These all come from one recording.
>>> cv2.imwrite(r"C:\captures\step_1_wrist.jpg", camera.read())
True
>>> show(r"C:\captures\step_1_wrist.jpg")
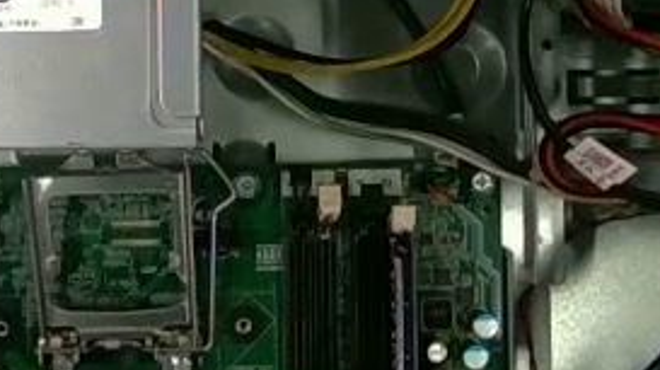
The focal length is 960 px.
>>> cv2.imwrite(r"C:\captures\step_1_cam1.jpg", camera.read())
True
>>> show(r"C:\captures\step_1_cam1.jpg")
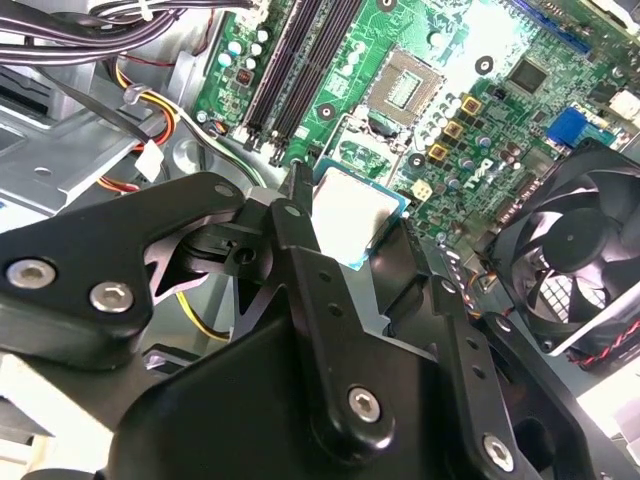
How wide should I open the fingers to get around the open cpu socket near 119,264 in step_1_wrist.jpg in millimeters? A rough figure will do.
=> 49 mm.
